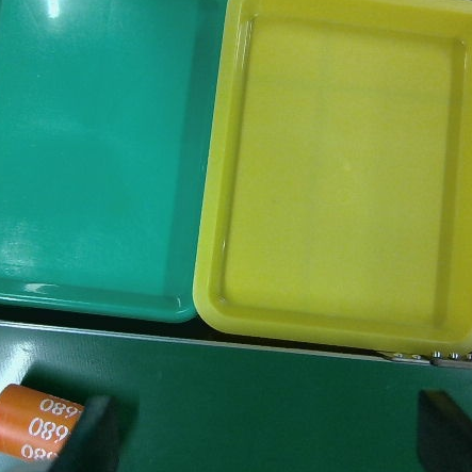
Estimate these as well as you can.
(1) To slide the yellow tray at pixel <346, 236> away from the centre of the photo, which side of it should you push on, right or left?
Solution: Left
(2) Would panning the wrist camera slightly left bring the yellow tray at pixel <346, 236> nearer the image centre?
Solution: No
